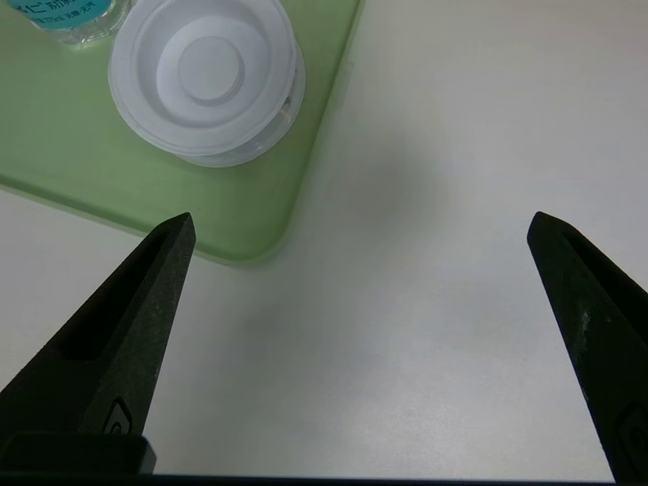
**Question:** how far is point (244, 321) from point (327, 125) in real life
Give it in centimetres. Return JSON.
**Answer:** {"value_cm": 12.9}

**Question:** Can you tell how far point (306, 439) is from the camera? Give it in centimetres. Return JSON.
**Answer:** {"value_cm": 25.9}

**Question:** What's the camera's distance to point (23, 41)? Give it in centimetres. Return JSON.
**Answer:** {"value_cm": 28.5}

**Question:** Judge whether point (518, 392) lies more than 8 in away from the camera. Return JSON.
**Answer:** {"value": true}

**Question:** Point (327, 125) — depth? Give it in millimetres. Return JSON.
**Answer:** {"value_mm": 267}

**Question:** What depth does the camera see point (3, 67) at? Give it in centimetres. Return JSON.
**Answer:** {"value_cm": 28.6}

